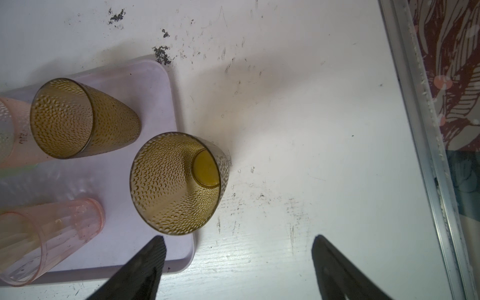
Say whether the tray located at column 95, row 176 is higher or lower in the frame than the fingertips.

higher

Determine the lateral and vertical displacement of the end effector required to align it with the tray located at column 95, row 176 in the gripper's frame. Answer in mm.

left: 210 millimetres; down: 61 millimetres

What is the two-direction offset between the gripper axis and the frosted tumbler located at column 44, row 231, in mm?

left: 202 millimetres; down: 65 millimetres

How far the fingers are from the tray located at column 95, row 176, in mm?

262 millimetres

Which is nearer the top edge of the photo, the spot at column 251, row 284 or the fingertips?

the fingertips

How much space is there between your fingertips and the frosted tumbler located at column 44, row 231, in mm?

221 millimetres

